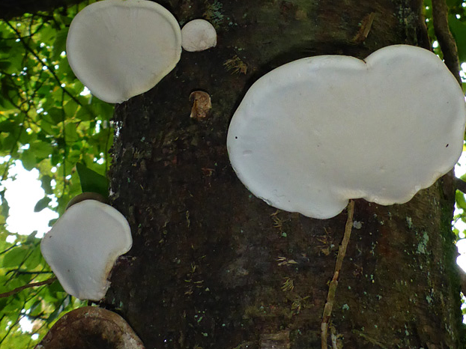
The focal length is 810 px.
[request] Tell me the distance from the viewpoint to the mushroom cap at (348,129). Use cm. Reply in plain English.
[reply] Its depth is about 88.1 centimetres.
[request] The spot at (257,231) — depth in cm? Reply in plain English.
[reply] I'd say 87.7 centimetres.
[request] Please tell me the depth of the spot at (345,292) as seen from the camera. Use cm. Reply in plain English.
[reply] Approximately 85.9 centimetres.
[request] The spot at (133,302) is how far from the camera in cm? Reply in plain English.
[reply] About 89.6 centimetres from the camera.
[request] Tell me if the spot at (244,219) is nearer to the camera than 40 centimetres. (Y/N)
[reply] N
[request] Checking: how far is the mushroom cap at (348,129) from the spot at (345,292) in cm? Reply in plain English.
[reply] It's about 17.4 centimetres.
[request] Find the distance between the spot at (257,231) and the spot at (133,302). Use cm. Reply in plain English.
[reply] I get 16.2 centimetres.
